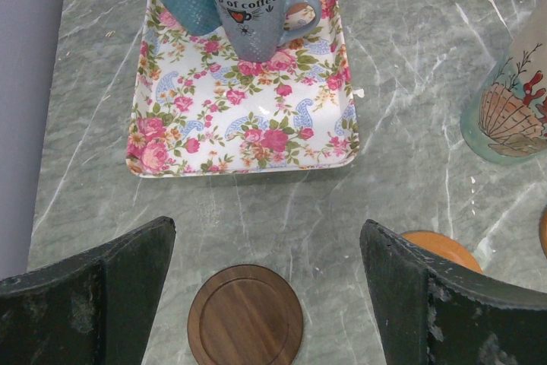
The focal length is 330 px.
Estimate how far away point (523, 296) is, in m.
0.063
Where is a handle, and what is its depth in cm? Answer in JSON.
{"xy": [292, 34], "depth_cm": 32.1}
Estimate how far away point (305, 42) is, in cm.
35.7
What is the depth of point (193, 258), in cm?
28.0
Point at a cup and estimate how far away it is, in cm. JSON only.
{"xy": [254, 18], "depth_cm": 28.1}
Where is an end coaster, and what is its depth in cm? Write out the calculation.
Pixel: (245, 317)
Edge pixels: (189, 314), (301, 314)
Span in pixels = 301 − 189 = 112 px
True span ≈ 8.8 cm
Depth = focal length × true span / span in pixels = 330 × 8.8 / 112 = 25.9 cm
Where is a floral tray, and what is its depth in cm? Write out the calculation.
Pixel: (233, 115)
Edge pixels: (135, 88), (351, 88)
Span in pixels = 351 − 135 = 216 px
True span ≈ 21.6 cm
Depth = focal length × true span / span in pixels = 330 × 21.6 / 216 = 33.0 cm
